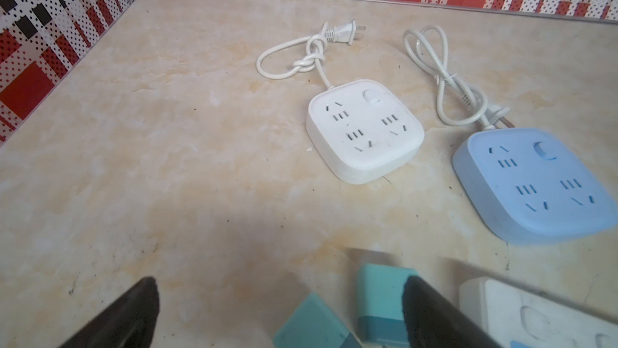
### how far r the fingers from the teal plug at (317, 346)
3.6 in

